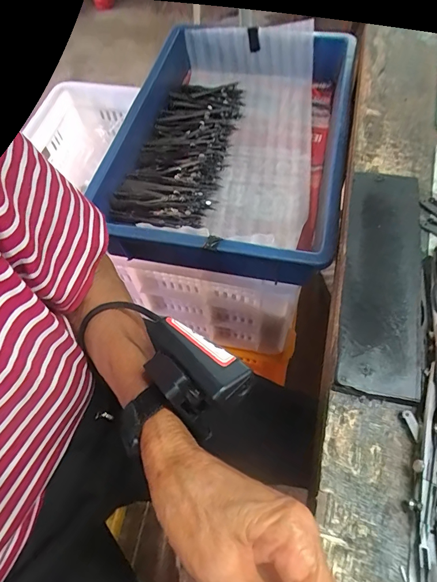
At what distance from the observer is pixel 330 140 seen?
516 millimetres

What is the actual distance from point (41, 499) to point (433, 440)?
11.10 inches

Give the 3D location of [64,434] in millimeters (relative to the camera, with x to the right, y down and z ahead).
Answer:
(-118, 110, 296)

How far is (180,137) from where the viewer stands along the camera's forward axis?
530 mm

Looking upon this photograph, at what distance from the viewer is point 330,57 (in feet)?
1.81

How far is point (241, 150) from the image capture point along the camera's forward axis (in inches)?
21.89

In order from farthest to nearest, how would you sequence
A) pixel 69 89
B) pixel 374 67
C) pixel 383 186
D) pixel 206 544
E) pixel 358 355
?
pixel 69 89 > pixel 374 67 > pixel 383 186 > pixel 358 355 > pixel 206 544

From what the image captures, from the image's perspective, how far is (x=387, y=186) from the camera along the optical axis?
0.36 metres

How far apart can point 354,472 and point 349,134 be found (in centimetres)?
35.8

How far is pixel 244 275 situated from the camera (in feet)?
1.49

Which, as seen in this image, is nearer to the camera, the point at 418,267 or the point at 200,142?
the point at 418,267

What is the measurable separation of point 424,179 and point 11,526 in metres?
0.45

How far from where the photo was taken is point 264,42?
1.872 ft

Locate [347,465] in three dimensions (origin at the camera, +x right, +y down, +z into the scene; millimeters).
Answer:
(86, 117, 258)

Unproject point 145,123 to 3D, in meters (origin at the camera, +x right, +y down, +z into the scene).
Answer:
(-0.104, -0.238, 0.547)

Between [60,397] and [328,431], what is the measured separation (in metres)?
0.19

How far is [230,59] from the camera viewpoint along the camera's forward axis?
607mm

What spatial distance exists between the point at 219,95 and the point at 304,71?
13.3 centimetres

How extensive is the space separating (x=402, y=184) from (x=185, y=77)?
1.439 feet

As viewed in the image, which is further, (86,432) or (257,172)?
(257,172)

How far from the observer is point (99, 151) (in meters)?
0.70

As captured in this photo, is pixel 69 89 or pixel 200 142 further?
pixel 69 89

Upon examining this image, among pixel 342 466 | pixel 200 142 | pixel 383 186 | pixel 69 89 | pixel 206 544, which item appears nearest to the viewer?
pixel 206 544
